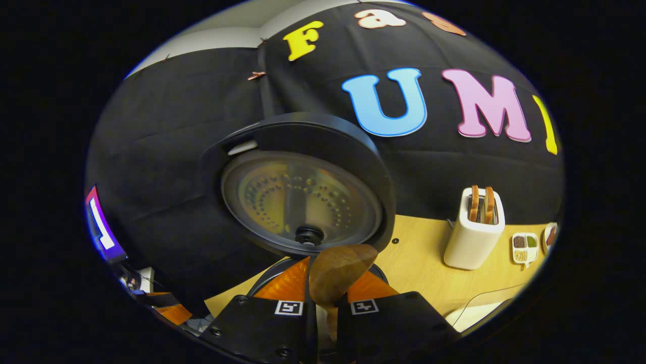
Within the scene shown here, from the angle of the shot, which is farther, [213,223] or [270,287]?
[213,223]

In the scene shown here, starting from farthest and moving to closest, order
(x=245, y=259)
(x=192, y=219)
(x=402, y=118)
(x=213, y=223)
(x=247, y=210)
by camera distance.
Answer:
(x=245, y=259)
(x=213, y=223)
(x=192, y=219)
(x=402, y=118)
(x=247, y=210)

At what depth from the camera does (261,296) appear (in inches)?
2.83

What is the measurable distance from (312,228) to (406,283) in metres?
0.321

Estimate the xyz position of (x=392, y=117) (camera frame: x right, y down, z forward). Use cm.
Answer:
(27.4, -31.6, 55.9)

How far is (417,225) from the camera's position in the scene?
52.7 centimetres

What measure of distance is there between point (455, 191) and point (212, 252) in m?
1.353

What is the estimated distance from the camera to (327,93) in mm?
628

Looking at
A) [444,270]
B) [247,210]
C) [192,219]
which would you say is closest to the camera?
[247,210]

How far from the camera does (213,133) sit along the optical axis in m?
0.761

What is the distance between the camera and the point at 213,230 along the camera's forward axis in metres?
0.765

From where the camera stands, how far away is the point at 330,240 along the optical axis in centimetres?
24.6

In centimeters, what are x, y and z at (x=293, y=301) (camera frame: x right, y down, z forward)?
(-1.7, 7.3, 6.7)

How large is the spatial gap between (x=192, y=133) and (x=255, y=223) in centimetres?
85.4

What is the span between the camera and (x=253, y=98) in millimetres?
814

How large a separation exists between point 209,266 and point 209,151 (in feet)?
3.329

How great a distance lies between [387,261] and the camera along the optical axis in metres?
0.411

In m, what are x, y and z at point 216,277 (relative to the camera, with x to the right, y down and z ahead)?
(-0.699, 0.668, 0.707)

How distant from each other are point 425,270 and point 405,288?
84mm

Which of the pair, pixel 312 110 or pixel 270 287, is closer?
pixel 270 287

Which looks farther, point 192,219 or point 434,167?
point 192,219

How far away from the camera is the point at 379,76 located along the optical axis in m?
0.489

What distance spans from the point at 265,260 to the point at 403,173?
1.152m
